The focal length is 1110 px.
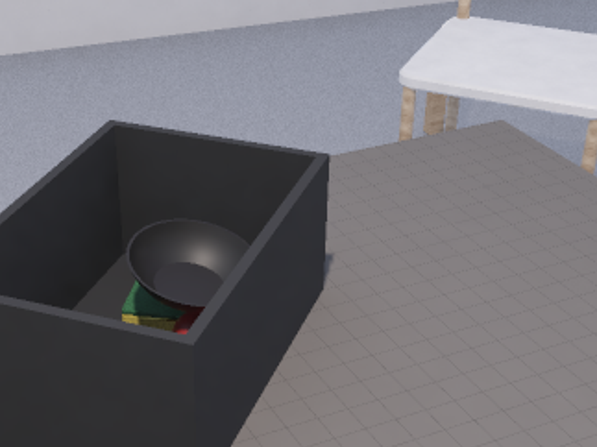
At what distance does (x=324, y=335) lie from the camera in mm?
1201

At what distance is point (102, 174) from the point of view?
4.092ft

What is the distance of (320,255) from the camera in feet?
4.076

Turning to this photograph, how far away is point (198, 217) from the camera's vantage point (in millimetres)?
1278

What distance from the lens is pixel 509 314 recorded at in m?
1.246

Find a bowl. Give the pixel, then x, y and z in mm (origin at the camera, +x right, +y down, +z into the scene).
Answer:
(183, 261), at (-121, 40, 1172)

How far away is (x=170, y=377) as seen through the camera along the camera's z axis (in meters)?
0.907

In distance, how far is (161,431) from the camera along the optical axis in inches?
36.96

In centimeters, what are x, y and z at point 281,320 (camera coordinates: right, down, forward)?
(-1.7, 9.9, 113.2)

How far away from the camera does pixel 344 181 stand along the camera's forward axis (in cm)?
152.6
